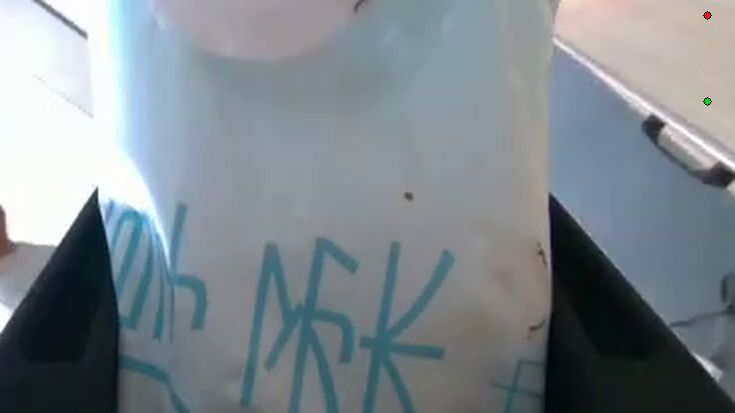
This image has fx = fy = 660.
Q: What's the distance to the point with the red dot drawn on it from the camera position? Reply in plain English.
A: The estimated depth of the point with the red dot drawn on it from the camera is 42.8cm.
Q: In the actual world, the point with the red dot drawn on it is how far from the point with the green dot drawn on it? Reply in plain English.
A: A string stretched from the point with the red dot drawn on it to the point with the green dot drawn on it would measure 7.8cm.
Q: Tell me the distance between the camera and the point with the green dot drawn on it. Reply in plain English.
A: Looking through the camera, the point with the green dot drawn on it is about 38.3cm away.
